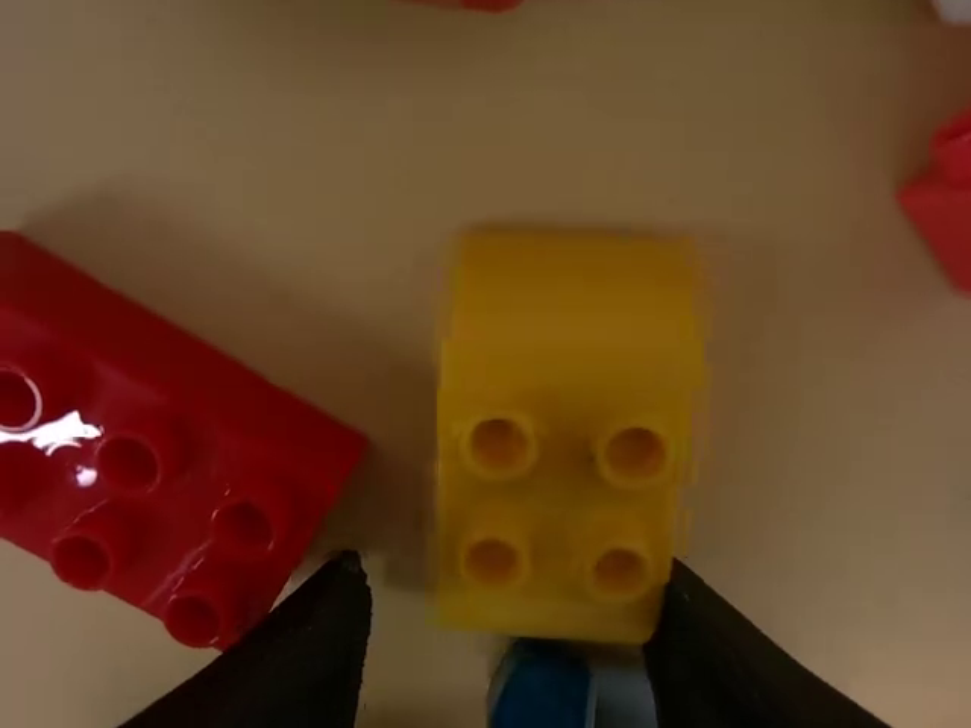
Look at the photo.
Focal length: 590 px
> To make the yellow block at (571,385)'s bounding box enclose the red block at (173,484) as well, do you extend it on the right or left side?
left
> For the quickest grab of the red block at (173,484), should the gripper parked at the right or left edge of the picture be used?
left
